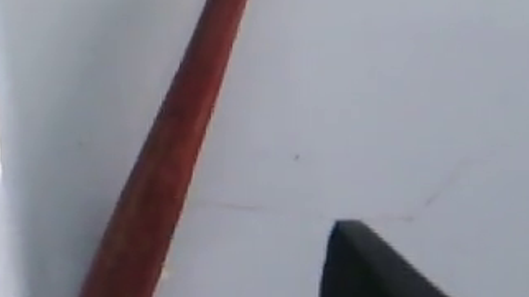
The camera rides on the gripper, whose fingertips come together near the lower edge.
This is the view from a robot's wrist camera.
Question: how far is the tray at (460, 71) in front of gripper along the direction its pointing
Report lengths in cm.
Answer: ~7.8 cm

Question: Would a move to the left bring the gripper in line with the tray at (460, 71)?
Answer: no

